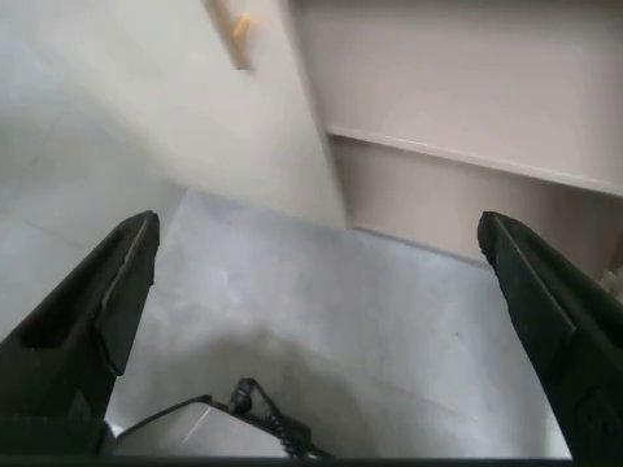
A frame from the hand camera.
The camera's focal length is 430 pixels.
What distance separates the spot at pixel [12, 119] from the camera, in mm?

approx. 553 mm

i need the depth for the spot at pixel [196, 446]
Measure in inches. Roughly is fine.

approx. 23 in

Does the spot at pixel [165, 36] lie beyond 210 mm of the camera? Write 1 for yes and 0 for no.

1

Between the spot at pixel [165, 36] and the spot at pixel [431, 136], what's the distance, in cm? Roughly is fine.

approx. 31 cm

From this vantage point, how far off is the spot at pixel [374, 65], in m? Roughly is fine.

approx. 0.56 m

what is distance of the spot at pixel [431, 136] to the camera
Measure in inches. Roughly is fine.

approx. 20 in

